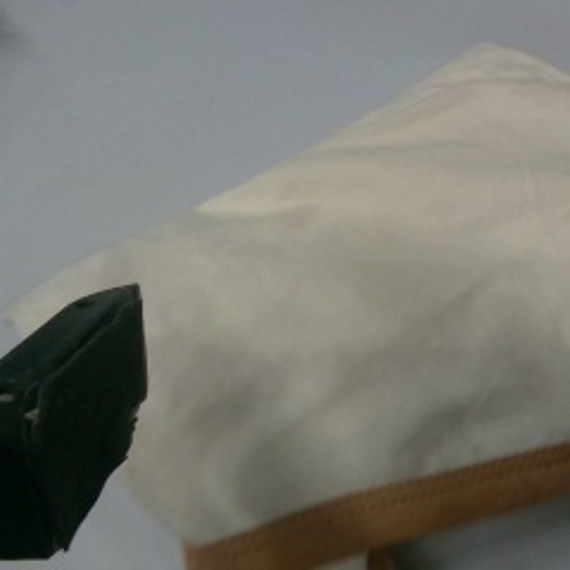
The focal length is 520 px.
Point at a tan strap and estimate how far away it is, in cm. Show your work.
Pixel: (395, 514)
Edge pixels: (399, 486), (414, 538)
Apparent size = √((414 - 399)² + (538 - 486)²) = 54 px
Real size ≈ 1.3 cm
Distance = focal length · real size / apparent size = 520 · 1.3 / 54 = 12.5 cm
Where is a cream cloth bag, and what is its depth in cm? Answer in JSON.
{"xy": [369, 288], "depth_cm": 17.5}
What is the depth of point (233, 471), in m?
0.14
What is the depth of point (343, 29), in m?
0.27
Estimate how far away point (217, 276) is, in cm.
18.3
